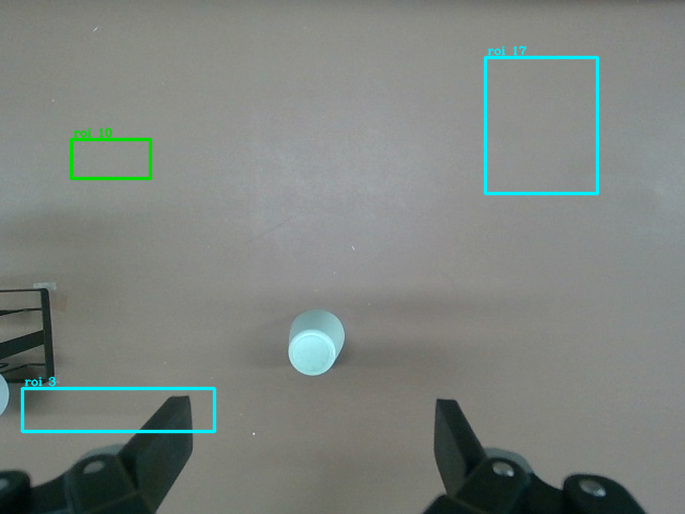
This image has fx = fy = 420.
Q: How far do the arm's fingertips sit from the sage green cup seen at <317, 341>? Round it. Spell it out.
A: Thirty-two centimetres
